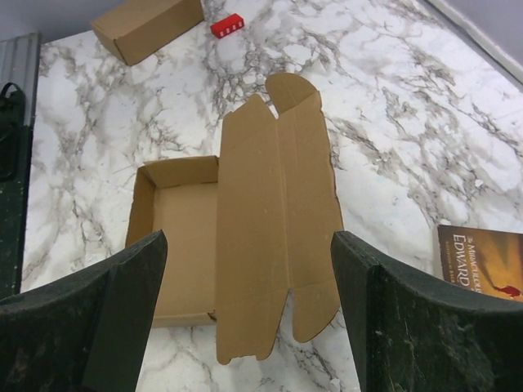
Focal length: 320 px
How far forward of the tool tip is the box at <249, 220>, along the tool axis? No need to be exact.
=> About 9cm
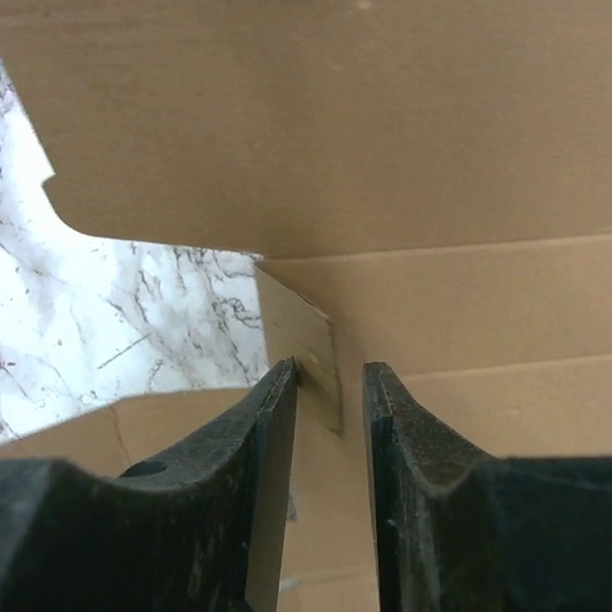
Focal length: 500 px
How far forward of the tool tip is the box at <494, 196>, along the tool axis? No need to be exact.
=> About 3cm
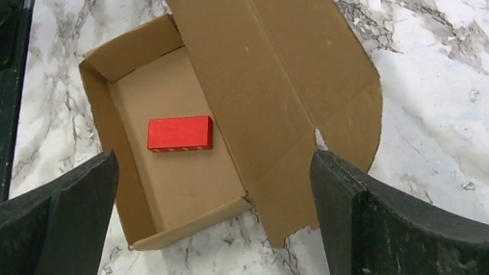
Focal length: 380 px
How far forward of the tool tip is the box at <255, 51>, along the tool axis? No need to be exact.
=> About 10cm
